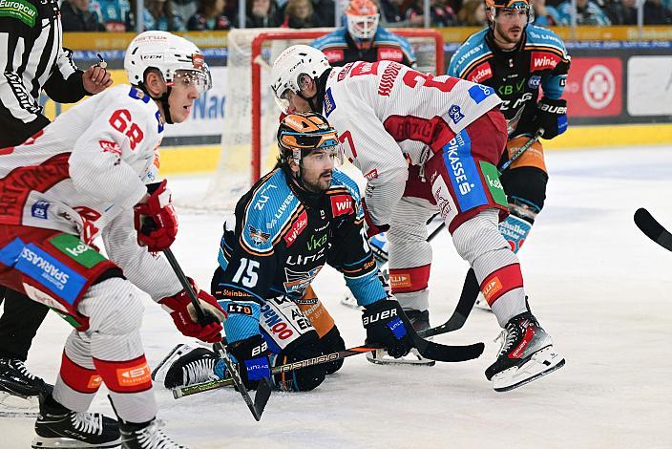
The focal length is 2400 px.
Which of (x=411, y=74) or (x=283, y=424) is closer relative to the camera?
(x=283, y=424)

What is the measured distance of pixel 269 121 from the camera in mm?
14695

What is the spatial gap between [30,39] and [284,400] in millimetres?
1333

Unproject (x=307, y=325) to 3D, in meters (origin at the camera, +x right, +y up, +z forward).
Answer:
(-0.08, -0.30, 7.10)

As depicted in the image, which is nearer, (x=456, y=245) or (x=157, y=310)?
(x=456, y=245)

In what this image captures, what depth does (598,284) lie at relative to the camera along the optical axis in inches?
394

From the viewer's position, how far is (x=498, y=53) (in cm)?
921

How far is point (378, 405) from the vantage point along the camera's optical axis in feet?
21.4

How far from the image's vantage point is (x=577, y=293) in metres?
9.62

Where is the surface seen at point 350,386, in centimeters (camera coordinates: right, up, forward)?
(4, -47, 700)

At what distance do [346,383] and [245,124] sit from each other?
7.94 metres

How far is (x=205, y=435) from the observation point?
5.98 metres

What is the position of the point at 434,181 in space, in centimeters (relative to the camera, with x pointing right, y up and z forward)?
(30, 13, 736)

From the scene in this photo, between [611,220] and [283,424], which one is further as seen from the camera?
[611,220]

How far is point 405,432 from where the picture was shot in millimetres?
5980

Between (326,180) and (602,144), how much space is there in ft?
47.9

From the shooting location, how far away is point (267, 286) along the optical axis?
22.0 ft

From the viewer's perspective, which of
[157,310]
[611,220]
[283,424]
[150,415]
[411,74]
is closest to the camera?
[150,415]

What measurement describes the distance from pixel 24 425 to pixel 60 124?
121 centimetres

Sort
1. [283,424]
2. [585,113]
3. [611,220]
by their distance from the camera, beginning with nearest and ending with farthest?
[283,424]
[611,220]
[585,113]

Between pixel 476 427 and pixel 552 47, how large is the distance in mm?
3511

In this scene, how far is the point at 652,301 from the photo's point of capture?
9289mm

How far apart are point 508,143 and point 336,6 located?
9.44 meters
